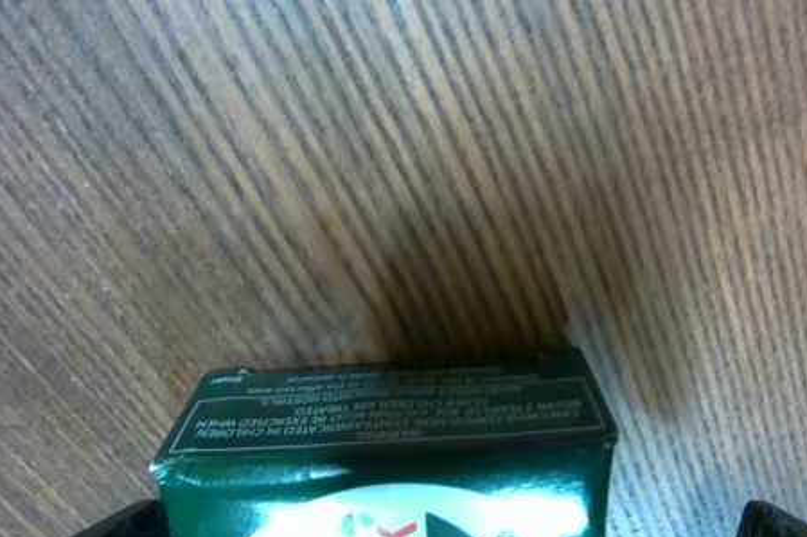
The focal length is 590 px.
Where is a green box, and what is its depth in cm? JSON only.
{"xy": [387, 491], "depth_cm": 7.8}
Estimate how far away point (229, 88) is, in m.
0.083
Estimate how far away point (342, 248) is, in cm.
9.3
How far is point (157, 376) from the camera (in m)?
0.099
